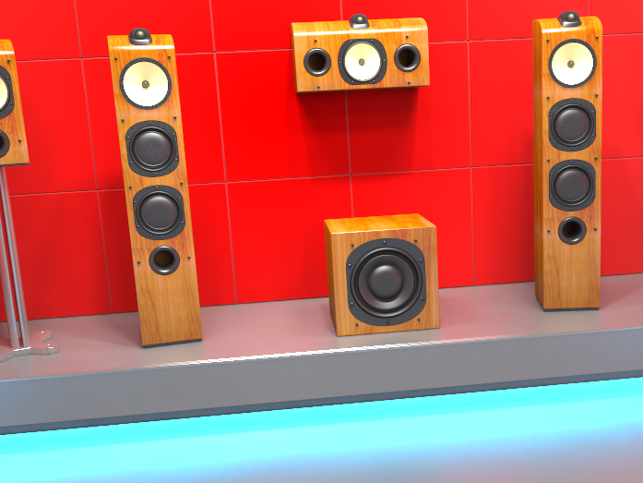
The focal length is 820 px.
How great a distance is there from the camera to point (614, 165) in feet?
11.1

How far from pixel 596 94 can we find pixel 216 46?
1435mm

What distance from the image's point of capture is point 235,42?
3224mm

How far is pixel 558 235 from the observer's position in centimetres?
311

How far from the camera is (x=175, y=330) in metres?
2.83

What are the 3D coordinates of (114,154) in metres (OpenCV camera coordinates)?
(-0.80, -0.34, 3.26)

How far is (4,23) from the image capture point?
10.4ft

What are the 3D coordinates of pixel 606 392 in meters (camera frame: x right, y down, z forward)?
(0.99, 0.53, 2.78)

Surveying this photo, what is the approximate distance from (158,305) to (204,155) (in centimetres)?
74

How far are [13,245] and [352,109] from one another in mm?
1364

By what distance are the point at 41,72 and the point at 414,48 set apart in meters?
1.41

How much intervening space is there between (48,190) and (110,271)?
0.39 metres

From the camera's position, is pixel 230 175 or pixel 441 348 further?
pixel 230 175

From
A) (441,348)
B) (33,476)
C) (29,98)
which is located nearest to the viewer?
(33,476)

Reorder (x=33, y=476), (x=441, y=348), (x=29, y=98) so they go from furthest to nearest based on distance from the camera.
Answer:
1. (x=29, y=98)
2. (x=441, y=348)
3. (x=33, y=476)

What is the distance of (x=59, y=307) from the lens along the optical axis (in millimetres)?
3341

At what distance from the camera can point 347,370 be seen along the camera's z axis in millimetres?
2634

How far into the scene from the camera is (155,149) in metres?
2.72

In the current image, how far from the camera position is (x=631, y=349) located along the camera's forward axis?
2682 millimetres

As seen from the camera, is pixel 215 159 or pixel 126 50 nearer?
pixel 126 50

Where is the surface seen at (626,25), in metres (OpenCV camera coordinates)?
(1.24, -0.88, 3.30)

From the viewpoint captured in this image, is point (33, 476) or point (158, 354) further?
point (158, 354)

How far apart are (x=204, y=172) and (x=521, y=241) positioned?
1.34m
